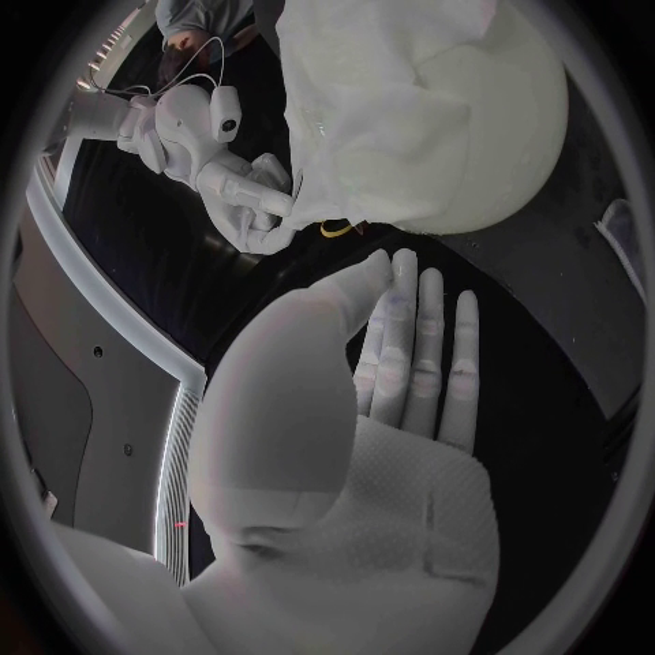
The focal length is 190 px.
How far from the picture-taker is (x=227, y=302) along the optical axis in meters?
1.190

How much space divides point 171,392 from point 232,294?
2.523 ft

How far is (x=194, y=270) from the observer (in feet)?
3.280

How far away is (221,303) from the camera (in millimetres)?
1181

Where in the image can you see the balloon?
[513,137]

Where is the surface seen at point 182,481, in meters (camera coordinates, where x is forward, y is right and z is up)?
(0.854, -0.997, -0.826)

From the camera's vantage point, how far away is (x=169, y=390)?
1041 mm

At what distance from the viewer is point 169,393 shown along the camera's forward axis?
1.033 m

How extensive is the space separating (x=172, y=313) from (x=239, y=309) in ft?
1.766

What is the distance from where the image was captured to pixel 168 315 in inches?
42.60

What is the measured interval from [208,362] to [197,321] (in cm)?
35.9

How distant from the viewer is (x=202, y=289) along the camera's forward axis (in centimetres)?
108.4

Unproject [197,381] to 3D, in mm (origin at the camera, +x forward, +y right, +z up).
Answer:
(1279, -1093, -350)

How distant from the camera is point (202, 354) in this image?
52.97 inches

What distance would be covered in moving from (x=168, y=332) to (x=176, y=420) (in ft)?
1.835
